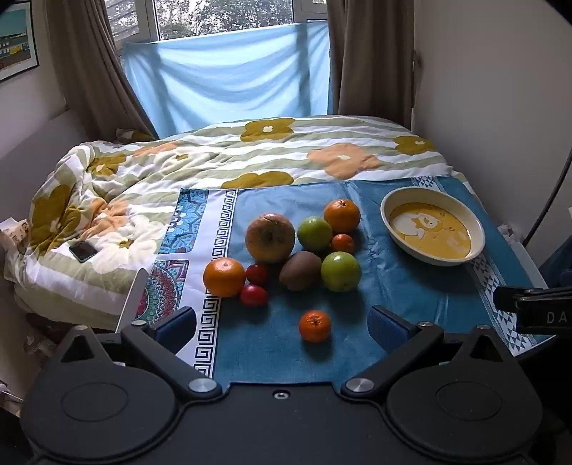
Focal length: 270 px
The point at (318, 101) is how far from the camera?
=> 158.0 centimeters
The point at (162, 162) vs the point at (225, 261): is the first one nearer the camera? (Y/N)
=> N
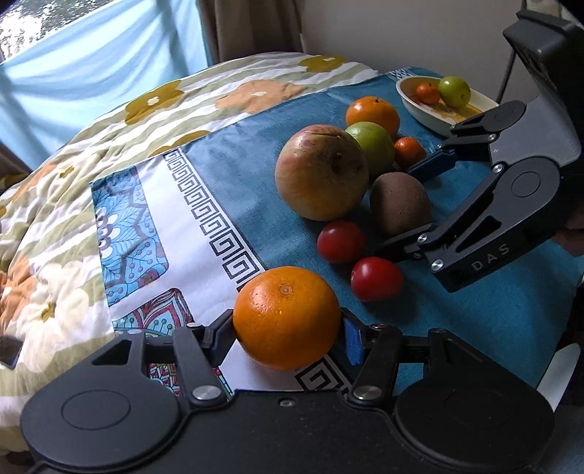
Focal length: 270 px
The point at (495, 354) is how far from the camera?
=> 14.1 centimeters
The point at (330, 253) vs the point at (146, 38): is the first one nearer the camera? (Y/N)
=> Y
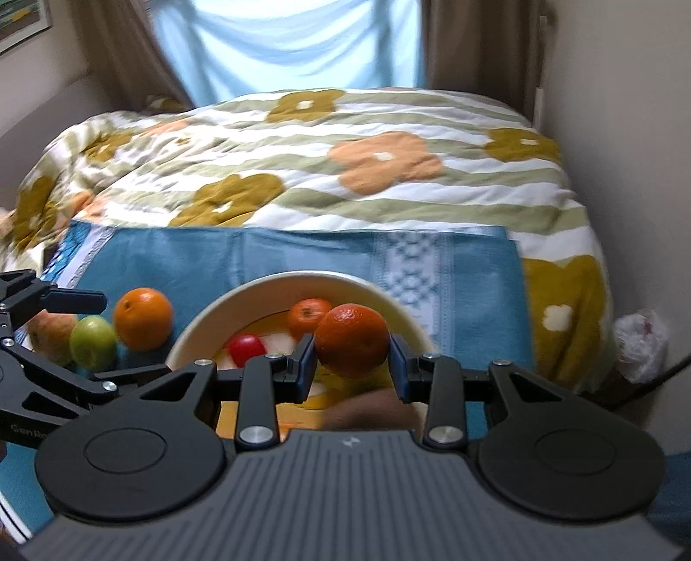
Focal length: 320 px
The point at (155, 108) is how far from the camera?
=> 136.2 centimeters
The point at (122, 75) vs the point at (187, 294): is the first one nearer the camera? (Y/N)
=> N
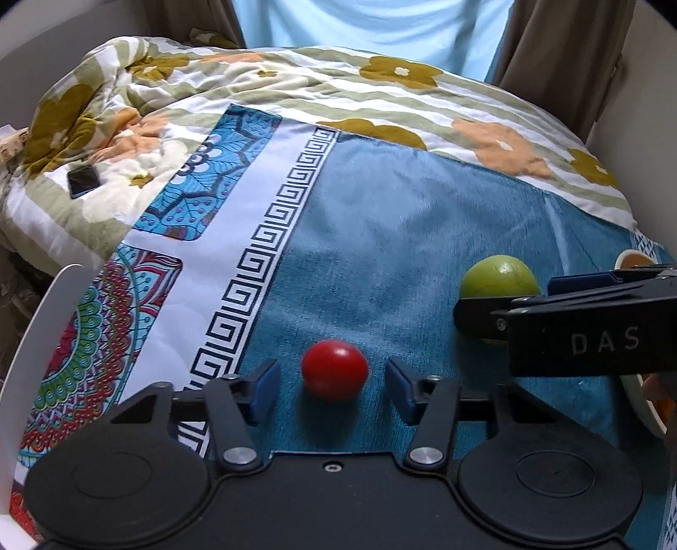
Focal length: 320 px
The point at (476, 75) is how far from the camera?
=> 112.0 centimeters
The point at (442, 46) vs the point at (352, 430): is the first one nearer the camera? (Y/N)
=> N
